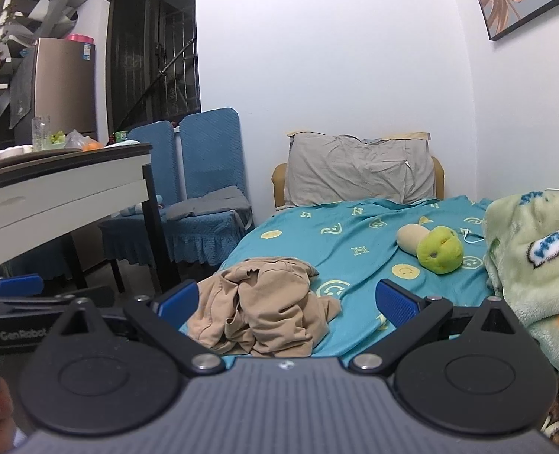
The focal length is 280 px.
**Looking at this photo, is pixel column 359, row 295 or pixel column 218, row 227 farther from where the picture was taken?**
pixel column 218, row 227

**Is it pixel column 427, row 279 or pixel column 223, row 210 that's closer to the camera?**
pixel column 427, row 279

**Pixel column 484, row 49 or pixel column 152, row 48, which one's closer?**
pixel column 484, row 49

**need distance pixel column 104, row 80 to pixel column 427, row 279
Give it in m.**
2.50 meters

